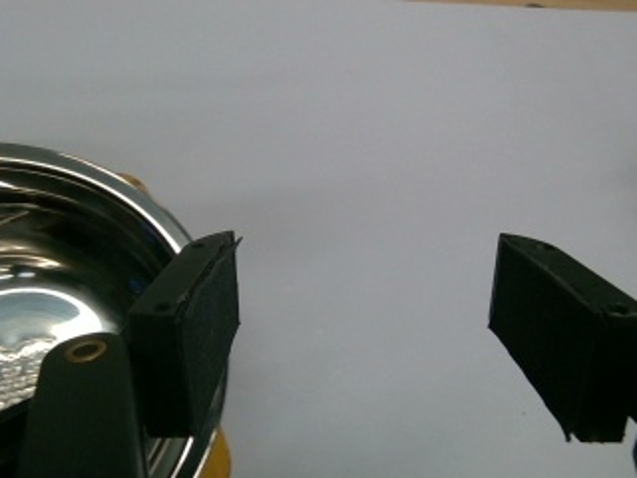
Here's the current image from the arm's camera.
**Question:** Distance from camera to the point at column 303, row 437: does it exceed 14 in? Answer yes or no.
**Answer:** no

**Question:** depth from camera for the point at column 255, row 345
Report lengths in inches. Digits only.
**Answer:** 8

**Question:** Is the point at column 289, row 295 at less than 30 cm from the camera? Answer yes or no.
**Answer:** yes

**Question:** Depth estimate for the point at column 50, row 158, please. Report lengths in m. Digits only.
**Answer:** 0.14

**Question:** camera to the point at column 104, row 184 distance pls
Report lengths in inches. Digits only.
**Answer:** 6

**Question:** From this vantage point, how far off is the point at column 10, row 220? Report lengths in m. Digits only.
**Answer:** 0.16

